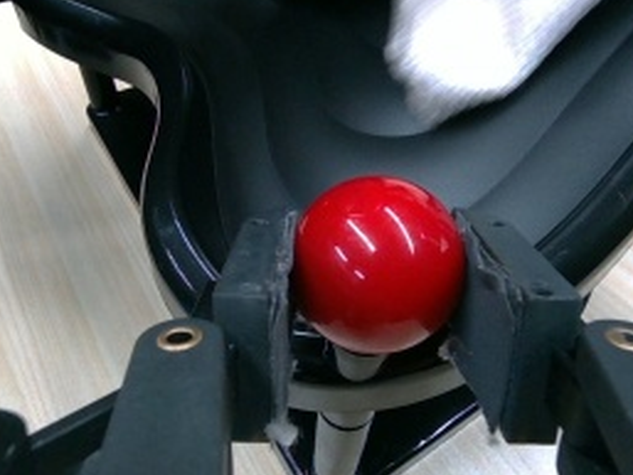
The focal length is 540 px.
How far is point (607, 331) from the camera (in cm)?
6.9
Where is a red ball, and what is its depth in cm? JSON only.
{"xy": [378, 264], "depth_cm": 8.6}
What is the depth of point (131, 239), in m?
0.27
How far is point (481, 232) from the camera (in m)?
0.09
